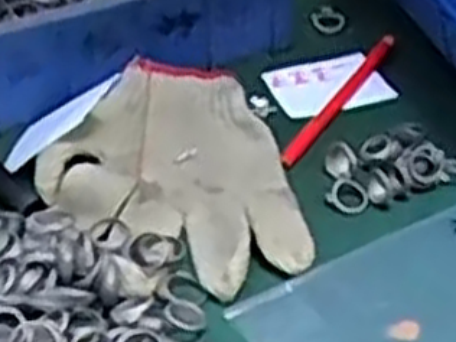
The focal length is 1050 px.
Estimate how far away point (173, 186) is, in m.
0.567
